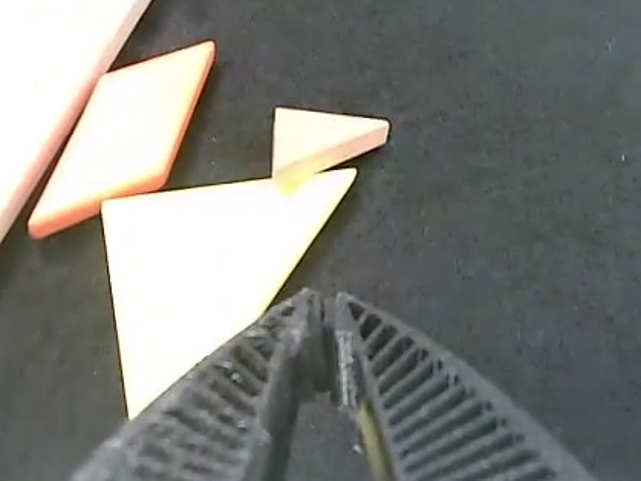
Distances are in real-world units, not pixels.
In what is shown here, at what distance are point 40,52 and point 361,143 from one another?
0.303 feet

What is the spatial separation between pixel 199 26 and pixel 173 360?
0.10 metres

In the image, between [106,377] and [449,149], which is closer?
[106,377]

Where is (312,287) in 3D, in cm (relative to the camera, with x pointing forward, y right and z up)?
(18.6, -0.2, -1.2)

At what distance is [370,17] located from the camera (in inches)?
8.89

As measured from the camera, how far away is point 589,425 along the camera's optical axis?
0.19m

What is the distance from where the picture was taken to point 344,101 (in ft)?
0.69

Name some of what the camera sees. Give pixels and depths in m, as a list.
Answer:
- large yellow triangle (204, 262): 0.181 m

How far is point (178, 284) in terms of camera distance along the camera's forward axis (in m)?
0.18

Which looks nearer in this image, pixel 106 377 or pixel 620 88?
pixel 106 377

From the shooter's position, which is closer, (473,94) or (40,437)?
(40,437)

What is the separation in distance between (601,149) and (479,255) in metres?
0.06

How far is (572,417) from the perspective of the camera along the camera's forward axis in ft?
0.62

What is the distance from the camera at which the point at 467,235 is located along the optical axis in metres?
0.20

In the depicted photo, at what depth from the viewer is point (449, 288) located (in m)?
0.19

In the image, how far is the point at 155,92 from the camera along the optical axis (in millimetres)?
198

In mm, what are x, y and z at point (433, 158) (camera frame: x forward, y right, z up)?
(209, 35, 25)

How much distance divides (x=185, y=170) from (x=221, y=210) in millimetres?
15
